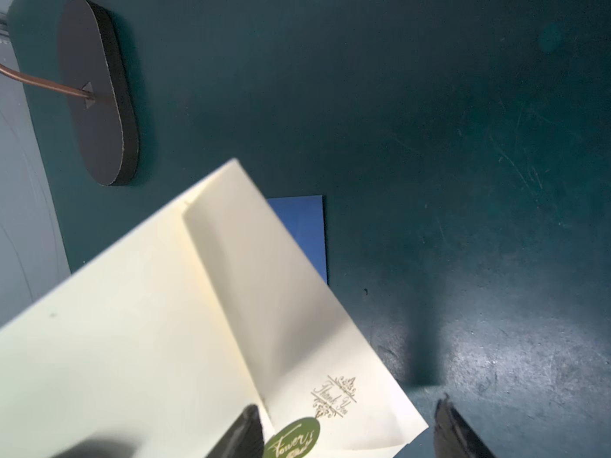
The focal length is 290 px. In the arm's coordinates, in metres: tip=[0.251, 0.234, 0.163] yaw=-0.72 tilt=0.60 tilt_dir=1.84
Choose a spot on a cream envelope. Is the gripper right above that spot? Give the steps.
Cream envelope: pixel (201, 322)
Where the gripper would land: (441, 301)
Error right in the image: about -0.035 m
Error up in the image: about 0.033 m (measured in the arm's xy plane; from this camera angle, the point appears below the landing spot)
Image right, in the arm's axes = (cos(yaw), sin(yaw)) = (cos(-0.72), sin(-0.72)) = (0.752, -0.659)
Image up, in the arm's axes = (-sin(yaw), cos(yaw)) = (0.659, 0.752)
Move = error right * image right + error up * image up = -0.035 * (0.752, -0.659) + 0.033 * (0.659, 0.752) = (-0.005, 0.048) m
New position = tip + move = (0.251, 0.234) + (-0.005, 0.048) = (0.246, 0.282) m
Length of the move = sqrt((-0.005)^2 + 0.048^2) = 0.048 m
Lined up (within 0.02 m)? 0.048 >= 0.02, so no
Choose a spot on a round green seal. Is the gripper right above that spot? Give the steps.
Round green seal: pixel (289, 446)
Where the gripper would land: (441, 301)
Error right in the image: about -0.035 m
Error up in the image: about -0.032 m
Image right, in the arm's axes = (cos(yaw), sin(yaw)) = (cos(-0.72), sin(-0.72)) = (0.752, -0.659)
Image up, in the arm's axes = (-sin(yaw), cos(yaw)) = (0.659, 0.752)
Move = error right * image right + error up * image up = -0.035 * (0.752, -0.659) + (-0.032) * (0.659, 0.752) = (-0.047, -0.001) m
New position = tip + move = (0.251, 0.234) + (-0.047, -0.001) = (0.204, 0.233) m
Length of the move = sqrt((-0.047)^2 + (-0.001)^2) = 0.047 m
Lined up (within 0.02 m)? 0.047 >= 0.02, so no
